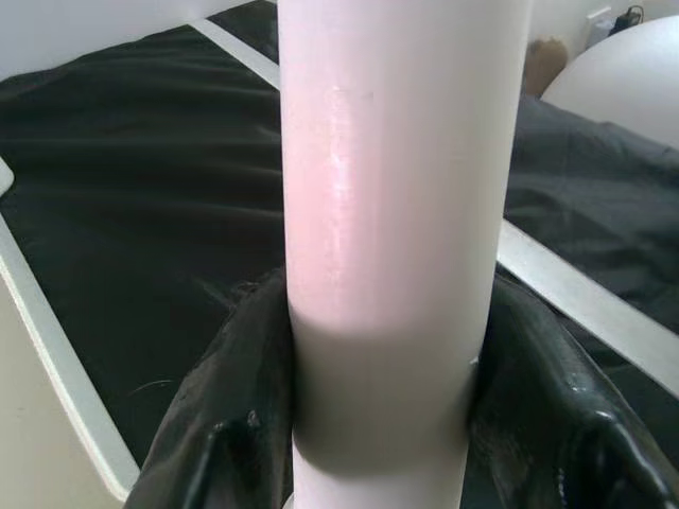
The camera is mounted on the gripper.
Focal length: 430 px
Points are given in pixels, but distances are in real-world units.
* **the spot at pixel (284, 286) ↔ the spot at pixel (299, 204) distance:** 0.8 inches
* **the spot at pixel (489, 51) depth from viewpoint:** 2.2 inches
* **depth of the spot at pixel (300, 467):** 3.1 inches
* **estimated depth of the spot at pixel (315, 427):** 2.9 inches
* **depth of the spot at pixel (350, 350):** 2.5 inches
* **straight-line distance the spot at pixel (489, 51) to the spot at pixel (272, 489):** 2.6 inches
